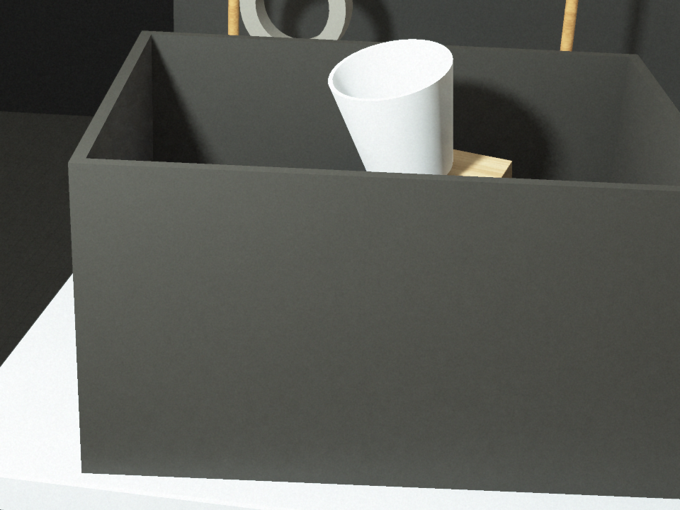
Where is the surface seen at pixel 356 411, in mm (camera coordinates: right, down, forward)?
(11, 102, 840)

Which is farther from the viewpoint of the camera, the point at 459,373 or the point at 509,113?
the point at 509,113

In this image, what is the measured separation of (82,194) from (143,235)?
1.73 inches

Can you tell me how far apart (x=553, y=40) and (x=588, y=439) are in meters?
0.65

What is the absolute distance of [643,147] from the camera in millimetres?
977

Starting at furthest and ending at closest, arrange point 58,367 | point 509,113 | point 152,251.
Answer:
point 509,113, point 58,367, point 152,251

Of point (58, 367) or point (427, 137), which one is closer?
point (427, 137)

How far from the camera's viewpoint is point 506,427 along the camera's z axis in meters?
0.84

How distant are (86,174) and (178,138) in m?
0.30

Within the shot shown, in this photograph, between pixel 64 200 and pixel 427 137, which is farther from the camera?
pixel 64 200

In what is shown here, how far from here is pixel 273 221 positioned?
2.573 feet

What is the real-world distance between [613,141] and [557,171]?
52 millimetres

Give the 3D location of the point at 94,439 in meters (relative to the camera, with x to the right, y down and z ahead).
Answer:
(-0.161, 0.121, 0.850)

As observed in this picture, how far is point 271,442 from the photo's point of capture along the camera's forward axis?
85.0cm

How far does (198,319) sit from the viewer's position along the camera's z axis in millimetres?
813

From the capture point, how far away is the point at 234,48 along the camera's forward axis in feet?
3.41

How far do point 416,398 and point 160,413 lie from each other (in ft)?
0.54

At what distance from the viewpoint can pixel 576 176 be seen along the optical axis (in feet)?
3.55

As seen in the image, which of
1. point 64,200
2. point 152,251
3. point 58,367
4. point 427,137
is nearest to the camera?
point 152,251

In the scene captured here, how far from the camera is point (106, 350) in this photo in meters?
0.82

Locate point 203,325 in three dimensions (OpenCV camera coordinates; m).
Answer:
(-0.086, 0.044, 0.814)

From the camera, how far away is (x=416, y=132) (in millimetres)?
902

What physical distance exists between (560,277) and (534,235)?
33mm
